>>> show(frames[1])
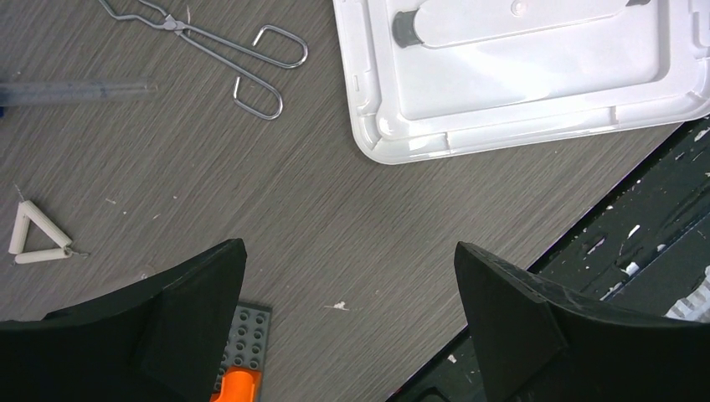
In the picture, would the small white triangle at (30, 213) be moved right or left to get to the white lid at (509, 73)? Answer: Right
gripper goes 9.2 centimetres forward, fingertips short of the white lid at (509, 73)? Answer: Yes
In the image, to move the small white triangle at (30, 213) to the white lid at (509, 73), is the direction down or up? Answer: Up
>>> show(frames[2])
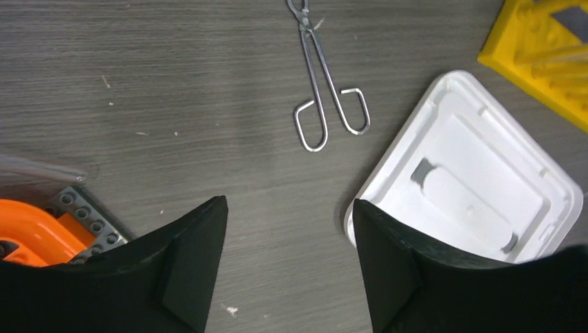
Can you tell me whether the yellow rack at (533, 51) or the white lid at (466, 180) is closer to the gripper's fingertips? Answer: The white lid
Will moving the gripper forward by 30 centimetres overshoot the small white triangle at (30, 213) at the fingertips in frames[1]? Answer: Yes
